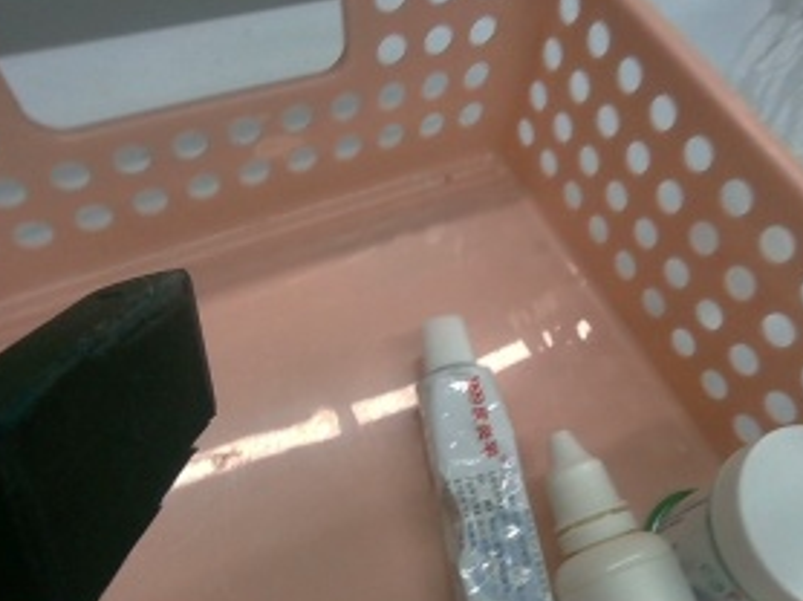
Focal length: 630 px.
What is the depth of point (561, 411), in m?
0.190
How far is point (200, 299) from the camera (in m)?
0.187
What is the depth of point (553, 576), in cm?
16.6
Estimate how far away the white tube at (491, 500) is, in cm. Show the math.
Actual size ≈ 2.2 cm
Edge pixels: (443, 512), (527, 492)
Size in pixels = √((527 - 443)² + (512 - 492)²) = 86 px
Depth = focal length · actual size / size in pixels = 630 · 2.2 / 86 = 16.1 cm
